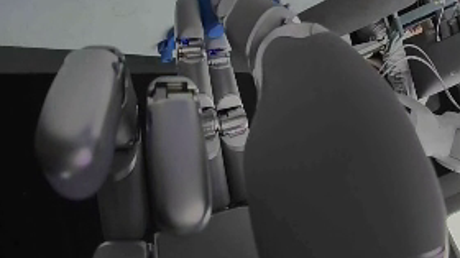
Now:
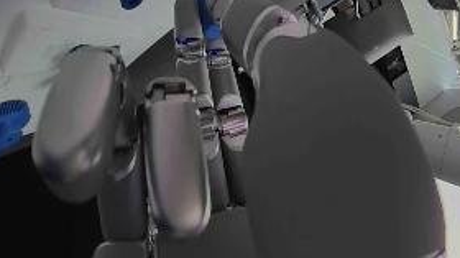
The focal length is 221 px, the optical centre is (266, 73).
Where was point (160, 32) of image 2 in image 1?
[306, 5]
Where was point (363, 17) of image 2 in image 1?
[443, 41]
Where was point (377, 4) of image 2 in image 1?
[457, 30]
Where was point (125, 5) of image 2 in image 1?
out of view
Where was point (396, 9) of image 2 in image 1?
out of view
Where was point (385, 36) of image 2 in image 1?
out of view
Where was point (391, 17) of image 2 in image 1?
out of view
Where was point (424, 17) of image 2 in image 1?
out of view
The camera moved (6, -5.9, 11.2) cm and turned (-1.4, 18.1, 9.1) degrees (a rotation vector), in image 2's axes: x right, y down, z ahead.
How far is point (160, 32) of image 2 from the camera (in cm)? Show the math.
Match in image 1: (306, 5)
Lens distortion: too large to triangulate
Estimated depth ≈ 23.5 cm
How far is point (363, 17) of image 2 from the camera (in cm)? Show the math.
Match in image 1: (443, 41)
Lens distortion: too large to triangulate
Estimated depth ≈ 137.7 cm
